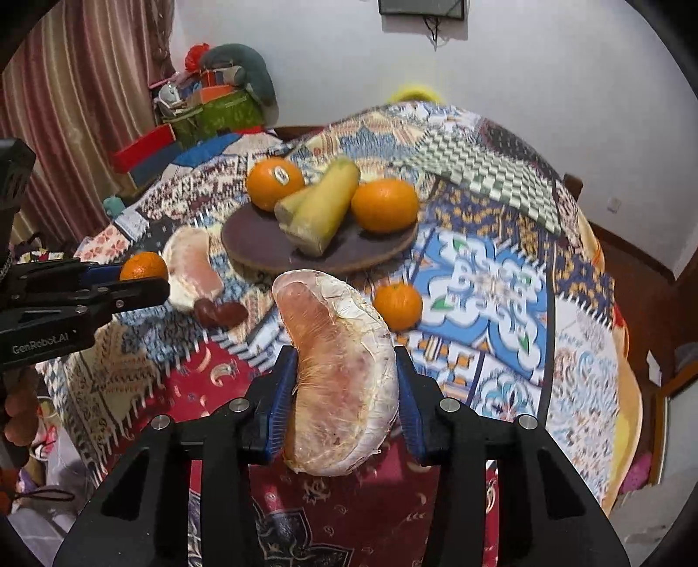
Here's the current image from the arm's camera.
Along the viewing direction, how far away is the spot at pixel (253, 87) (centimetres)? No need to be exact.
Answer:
Roughly 122 cm
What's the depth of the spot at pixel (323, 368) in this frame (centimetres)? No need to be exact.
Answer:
Roughly 10 cm
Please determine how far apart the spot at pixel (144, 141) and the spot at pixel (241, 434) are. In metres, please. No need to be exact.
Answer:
Roughly 1.21 m
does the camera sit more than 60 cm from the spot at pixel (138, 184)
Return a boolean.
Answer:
True
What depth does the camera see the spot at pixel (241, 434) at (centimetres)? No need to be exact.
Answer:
Roughly 7 cm
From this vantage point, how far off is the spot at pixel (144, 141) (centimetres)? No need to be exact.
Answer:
Roughly 75 cm
